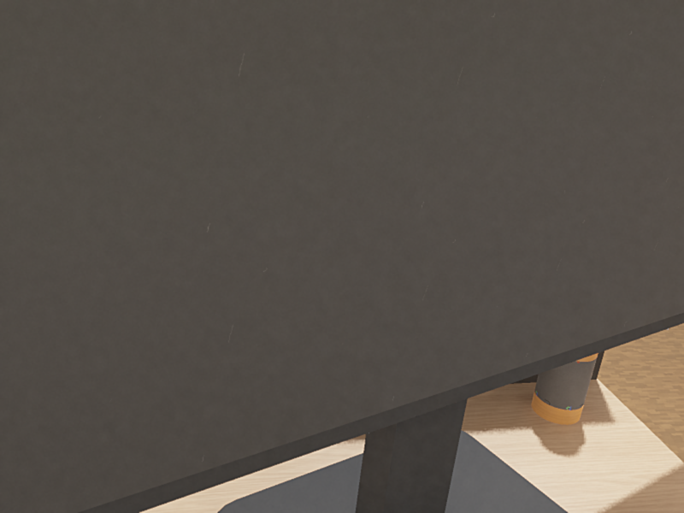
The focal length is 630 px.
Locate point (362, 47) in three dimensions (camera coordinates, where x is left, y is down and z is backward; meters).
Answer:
(-0.008, -0.080, -0.238)

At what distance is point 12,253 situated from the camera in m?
0.194

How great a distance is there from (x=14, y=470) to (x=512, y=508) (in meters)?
0.324

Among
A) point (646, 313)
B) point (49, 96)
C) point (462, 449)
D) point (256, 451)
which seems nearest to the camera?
point (49, 96)

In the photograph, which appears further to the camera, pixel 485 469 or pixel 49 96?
pixel 485 469

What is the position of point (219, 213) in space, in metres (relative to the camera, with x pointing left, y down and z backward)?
(0.045, -0.016, -0.229)

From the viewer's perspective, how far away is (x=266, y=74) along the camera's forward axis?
220 mm

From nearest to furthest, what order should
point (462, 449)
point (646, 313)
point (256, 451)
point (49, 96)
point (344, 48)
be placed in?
point (49, 96) → point (344, 48) → point (256, 451) → point (646, 313) → point (462, 449)

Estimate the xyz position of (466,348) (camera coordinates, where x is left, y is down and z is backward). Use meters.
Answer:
(-0.068, 0.050, -0.343)

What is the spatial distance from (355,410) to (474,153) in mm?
137

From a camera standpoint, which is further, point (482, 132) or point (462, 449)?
point (462, 449)

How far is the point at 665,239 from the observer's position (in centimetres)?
42.7

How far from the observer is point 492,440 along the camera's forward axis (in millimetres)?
510

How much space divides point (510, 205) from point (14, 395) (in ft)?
0.779

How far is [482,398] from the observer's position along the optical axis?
0.568 m

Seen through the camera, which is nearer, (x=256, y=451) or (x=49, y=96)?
(x=49, y=96)

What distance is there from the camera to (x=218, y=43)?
8.14 inches

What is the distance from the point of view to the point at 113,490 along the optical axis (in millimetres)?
246

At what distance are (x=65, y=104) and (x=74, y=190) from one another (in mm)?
27

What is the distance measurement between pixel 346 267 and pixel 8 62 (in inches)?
5.86

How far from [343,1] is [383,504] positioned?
27.9 cm

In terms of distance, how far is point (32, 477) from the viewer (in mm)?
224

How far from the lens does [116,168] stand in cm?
20.3
